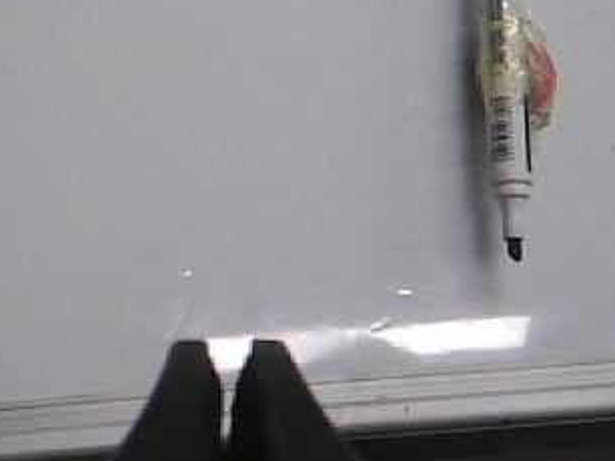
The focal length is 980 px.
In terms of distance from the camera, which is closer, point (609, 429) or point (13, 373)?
point (13, 373)

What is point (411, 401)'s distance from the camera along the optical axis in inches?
13.60

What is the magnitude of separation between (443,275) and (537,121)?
65 mm

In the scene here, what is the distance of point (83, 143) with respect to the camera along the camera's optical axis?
35.2cm

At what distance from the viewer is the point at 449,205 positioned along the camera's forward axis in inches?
14.37

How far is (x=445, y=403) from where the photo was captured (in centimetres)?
34.6

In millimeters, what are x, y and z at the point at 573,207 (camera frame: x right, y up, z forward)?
(96, 9, 371)

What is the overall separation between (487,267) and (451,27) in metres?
0.093

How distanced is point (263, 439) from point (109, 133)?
276 mm

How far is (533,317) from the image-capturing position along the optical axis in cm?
36.1

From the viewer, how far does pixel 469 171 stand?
0.368 metres

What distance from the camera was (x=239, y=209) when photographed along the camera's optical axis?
35.5 centimetres

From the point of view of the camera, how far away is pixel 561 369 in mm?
357

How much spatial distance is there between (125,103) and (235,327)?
3.58 inches

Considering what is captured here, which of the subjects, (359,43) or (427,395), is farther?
(359,43)

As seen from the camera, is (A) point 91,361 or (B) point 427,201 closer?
(A) point 91,361

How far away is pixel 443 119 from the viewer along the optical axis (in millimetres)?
371

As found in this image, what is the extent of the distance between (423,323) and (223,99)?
108 millimetres

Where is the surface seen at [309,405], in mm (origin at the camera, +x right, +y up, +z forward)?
(0, -16, 96)

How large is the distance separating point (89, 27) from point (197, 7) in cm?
4.2

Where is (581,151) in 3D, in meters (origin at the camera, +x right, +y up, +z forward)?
(0.101, 0.030, 0.375)
